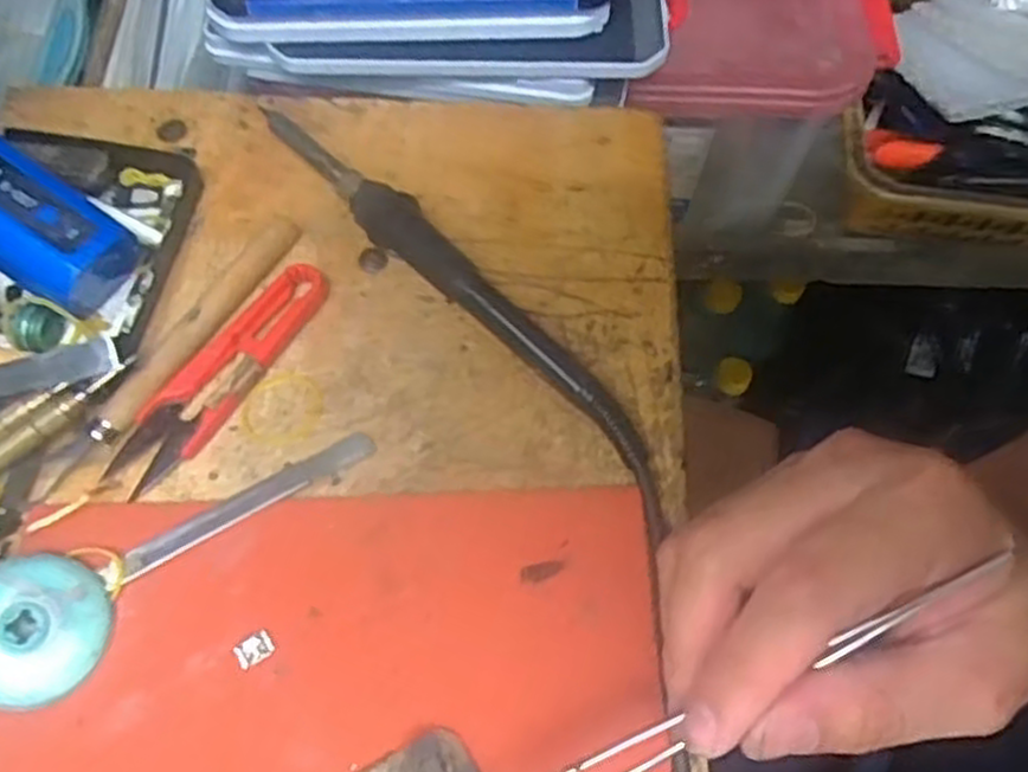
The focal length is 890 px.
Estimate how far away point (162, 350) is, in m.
0.310
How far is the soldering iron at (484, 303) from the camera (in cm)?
32.9
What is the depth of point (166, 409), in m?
0.311
